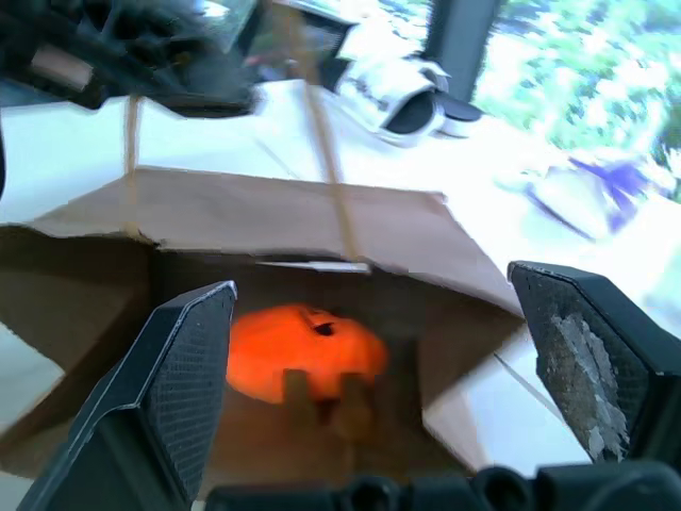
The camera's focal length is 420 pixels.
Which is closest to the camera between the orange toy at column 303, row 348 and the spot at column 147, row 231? spot at column 147, row 231
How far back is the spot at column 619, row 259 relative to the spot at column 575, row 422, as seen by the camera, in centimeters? 34.8
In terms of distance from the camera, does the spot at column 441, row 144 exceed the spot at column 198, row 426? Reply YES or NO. YES
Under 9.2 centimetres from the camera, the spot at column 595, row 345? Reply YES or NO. YES
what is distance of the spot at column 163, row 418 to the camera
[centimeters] 6.4
